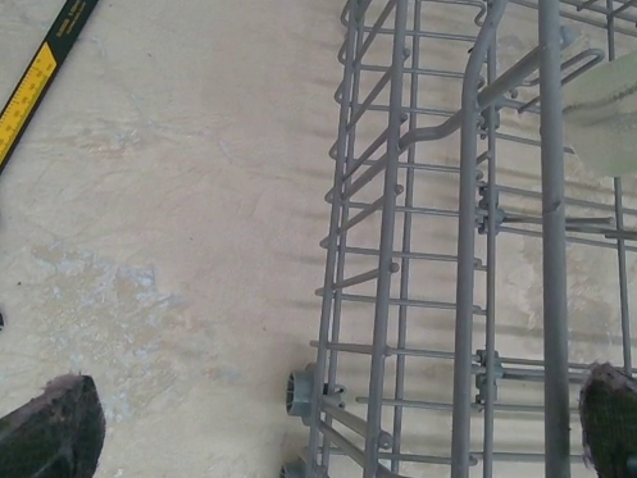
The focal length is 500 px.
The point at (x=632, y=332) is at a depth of 38.4 centimetres.
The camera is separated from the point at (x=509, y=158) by 38.9 centimetres.
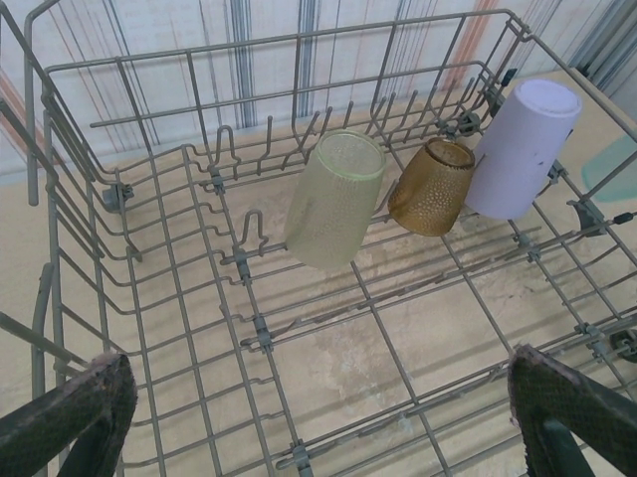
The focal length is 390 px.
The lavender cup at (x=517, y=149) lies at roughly 36.6 centimetres from the camera.
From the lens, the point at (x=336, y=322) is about 36.9 centimetres away.
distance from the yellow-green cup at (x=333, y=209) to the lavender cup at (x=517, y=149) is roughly 19.4 centimetres
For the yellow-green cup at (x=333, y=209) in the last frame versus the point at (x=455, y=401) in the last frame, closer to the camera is the yellow-green cup at (x=333, y=209) in the last frame.
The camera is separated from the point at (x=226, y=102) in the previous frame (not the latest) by 34.6 centimetres.
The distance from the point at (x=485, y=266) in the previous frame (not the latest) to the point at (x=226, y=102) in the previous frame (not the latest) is 21.5 centimetres.
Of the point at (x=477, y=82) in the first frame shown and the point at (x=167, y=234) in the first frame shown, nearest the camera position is the point at (x=477, y=82) in the first frame shown.
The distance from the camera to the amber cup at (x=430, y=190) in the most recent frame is 36.5 centimetres.
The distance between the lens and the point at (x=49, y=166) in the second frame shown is 24.5 centimetres.
